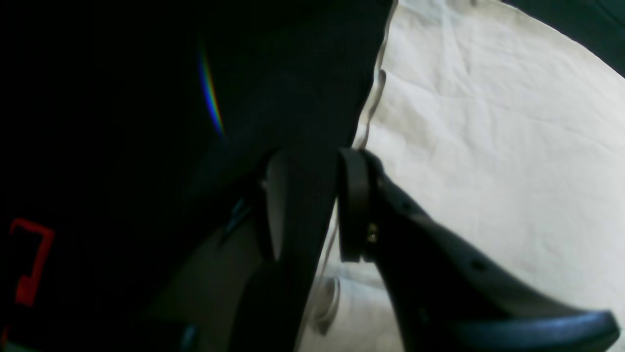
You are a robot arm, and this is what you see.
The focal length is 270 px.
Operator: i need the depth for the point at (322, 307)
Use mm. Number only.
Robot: 199
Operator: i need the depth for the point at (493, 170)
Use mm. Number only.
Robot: 239
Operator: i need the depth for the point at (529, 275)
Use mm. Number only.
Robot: 230
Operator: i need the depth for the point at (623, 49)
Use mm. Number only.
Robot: 285
